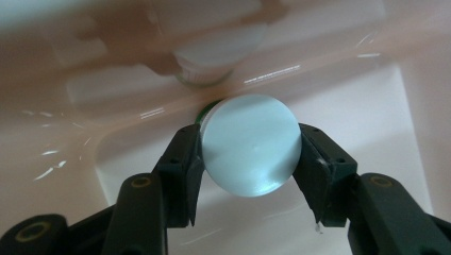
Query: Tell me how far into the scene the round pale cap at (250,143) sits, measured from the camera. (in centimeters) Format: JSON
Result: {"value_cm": 8.6}
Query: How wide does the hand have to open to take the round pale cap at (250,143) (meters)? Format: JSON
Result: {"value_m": 0.038}
